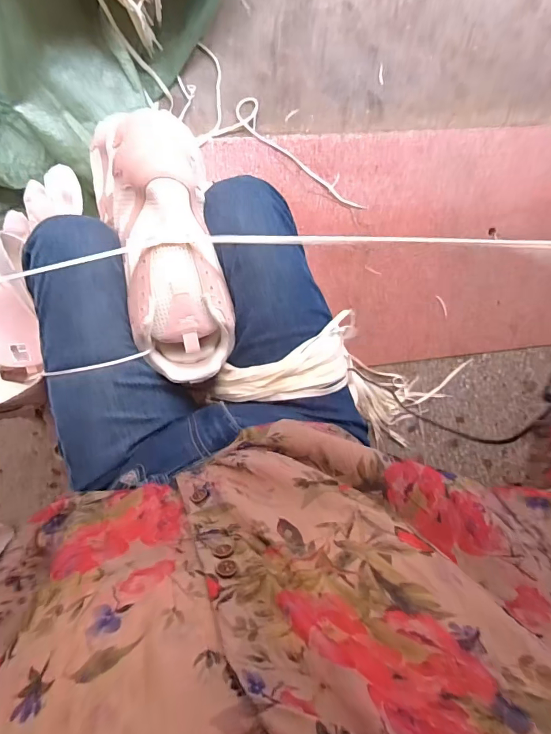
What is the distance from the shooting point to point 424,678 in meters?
0.17

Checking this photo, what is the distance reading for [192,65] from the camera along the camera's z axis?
79.1 cm

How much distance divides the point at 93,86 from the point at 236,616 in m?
0.83

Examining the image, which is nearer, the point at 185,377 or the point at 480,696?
the point at 480,696

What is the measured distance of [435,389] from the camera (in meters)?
1.01

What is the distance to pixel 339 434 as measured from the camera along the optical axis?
0.40m

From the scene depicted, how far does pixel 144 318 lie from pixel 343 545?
0.30m

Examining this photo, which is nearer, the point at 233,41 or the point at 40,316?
the point at 40,316

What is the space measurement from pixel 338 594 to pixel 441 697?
55 mm

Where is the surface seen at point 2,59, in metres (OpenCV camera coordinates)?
(-0.418, -0.471, 0.625)

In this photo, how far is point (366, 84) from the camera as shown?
864 mm

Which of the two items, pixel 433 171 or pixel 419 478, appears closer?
pixel 419 478

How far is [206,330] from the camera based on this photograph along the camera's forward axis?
448 mm

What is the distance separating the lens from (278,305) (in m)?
0.45

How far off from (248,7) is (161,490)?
3.118 ft

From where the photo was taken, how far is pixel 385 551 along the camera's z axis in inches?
8.62

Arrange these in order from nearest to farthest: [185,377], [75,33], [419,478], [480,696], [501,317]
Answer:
[480,696] < [419,478] < [185,377] < [75,33] < [501,317]

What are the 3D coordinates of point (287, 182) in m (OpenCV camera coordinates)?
(0.026, -0.385, 0.850)

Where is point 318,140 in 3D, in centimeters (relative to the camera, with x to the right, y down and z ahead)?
(8.9, -47.0, 84.8)

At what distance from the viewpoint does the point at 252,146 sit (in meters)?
0.83

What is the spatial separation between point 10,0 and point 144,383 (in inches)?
23.57

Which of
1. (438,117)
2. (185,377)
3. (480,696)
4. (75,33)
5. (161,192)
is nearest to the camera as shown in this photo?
(480,696)

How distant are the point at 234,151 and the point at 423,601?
846 millimetres
